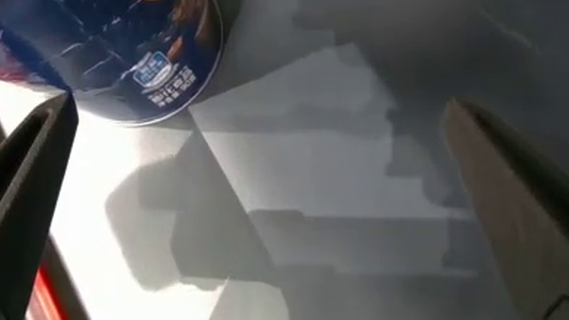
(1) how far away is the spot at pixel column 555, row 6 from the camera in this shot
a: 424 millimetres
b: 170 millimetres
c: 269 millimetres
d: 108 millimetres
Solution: b
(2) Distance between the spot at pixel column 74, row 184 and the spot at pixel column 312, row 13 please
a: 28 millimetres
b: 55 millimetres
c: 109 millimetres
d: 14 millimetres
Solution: c
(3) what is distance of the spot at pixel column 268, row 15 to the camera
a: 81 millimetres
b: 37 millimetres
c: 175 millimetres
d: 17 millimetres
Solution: c
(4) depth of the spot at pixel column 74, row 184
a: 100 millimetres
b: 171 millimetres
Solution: b
